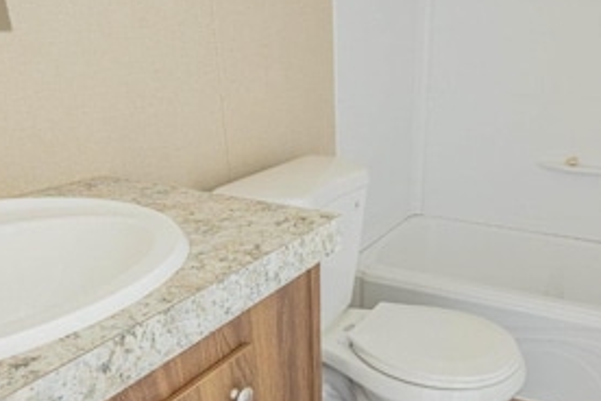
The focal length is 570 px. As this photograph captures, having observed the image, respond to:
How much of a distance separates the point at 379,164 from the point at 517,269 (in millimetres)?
754

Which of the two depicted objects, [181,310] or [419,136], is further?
[419,136]

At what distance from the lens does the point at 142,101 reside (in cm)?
120

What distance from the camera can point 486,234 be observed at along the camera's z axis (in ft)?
7.78

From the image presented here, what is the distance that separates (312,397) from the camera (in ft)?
2.84

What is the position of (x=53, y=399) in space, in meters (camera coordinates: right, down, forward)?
(-0.20, 0.16, 0.48)

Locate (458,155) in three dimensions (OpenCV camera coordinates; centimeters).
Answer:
(68, -18, 239)

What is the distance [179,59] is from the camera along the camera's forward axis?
4.16 ft

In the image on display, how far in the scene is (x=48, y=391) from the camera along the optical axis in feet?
1.55

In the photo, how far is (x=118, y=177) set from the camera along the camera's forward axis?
1.13 metres

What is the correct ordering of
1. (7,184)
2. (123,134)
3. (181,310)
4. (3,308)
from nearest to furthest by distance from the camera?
1. (181,310)
2. (3,308)
3. (7,184)
4. (123,134)

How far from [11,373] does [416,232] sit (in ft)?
6.87

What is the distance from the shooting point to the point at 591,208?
214 centimetres

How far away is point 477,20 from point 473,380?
1511mm

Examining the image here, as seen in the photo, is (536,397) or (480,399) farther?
(536,397)

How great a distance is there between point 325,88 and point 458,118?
2.74 feet

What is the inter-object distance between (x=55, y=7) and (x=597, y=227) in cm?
196

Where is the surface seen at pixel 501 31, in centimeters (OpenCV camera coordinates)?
(78, -62, 220)

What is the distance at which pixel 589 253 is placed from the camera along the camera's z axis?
2149mm

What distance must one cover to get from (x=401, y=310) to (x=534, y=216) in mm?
1049

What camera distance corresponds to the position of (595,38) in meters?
2.03

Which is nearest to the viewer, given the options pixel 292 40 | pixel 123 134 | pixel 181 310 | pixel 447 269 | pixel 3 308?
pixel 181 310

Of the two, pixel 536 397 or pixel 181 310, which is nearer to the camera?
pixel 181 310
